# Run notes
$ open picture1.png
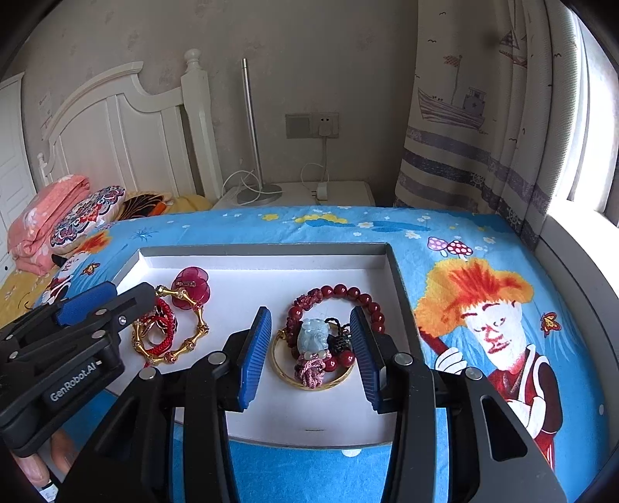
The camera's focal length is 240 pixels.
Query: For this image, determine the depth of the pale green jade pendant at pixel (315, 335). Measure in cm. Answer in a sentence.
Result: The pale green jade pendant at pixel (315, 335) sits about 15.1 centimeters away.
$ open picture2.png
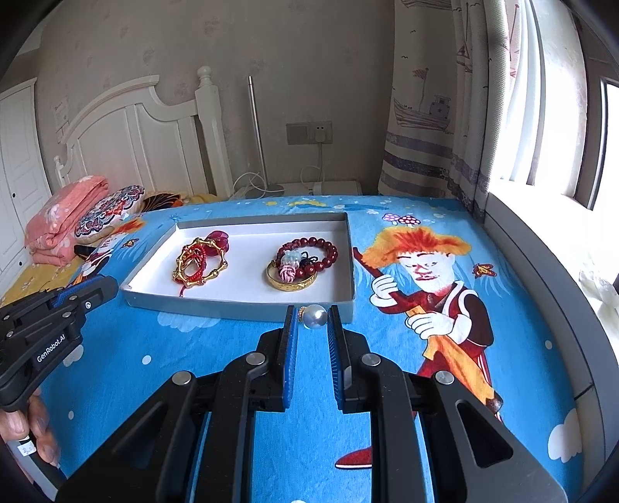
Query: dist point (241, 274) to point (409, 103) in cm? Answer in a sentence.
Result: My estimate is 57.1 centimeters.
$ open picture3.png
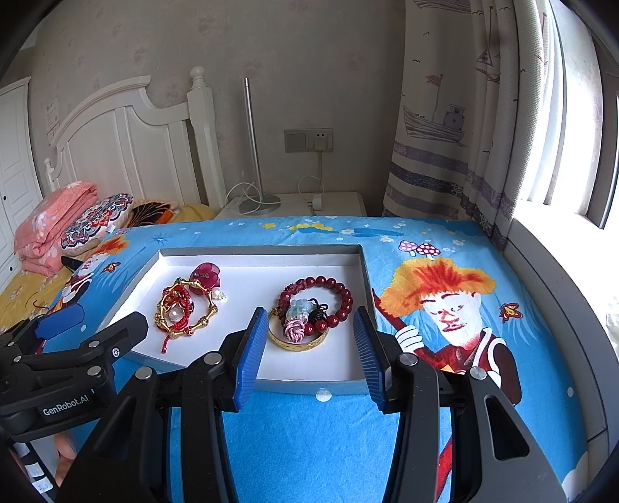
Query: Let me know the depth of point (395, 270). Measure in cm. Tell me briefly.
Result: Roughly 28.8 centimeters.
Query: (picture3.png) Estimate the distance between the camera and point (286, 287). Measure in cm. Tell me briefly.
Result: Maybe 25.5 centimeters.
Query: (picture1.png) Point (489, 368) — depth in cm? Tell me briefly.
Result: Estimated at 13.5 centimeters.
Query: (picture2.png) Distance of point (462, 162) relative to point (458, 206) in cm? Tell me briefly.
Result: Close to 10.2 centimeters.
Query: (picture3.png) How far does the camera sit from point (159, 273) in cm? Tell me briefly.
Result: 30.1 centimeters or so.
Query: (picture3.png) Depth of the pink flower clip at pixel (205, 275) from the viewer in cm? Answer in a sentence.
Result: I'd say 26.3 centimeters.
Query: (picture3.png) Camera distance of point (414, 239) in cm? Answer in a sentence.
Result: Point (414, 239) sits about 34.6 centimeters away.
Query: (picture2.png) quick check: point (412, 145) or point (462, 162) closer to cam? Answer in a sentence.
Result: I'd say point (462, 162).
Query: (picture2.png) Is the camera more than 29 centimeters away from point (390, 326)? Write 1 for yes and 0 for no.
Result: 0
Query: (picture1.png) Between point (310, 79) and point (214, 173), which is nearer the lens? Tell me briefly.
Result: Should be point (310, 79).
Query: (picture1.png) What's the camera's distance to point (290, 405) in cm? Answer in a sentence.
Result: That's 13.5 centimeters.
